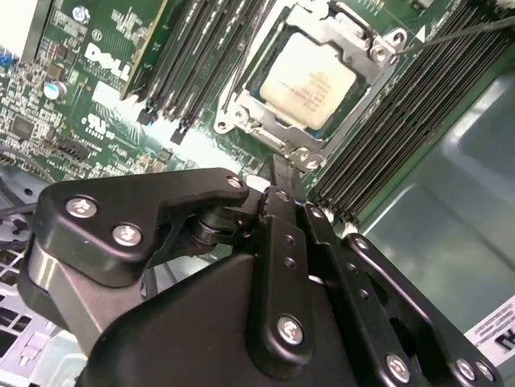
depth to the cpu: 17.7 centimetres.
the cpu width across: 4.4 centimetres.
